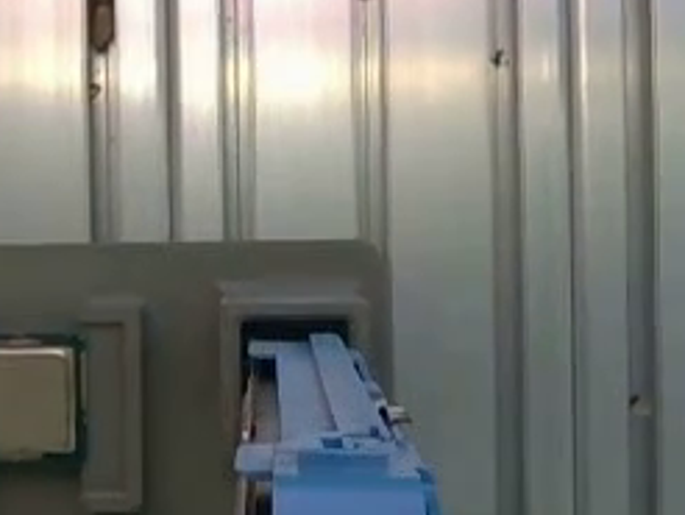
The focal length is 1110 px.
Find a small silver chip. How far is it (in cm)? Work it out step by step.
Position in the image: (15, 388)
Endpoints: (16, 343), (16, 457)
Apparent size = 457 - 343 = 114 px
Physical size ≈ 3.2 cm
Depth = focal length × physical size / apparent size = 1110 × 3.2 / 114 = 31.2 cm
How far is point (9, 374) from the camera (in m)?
0.309
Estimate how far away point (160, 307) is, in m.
0.320
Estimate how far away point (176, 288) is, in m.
0.321
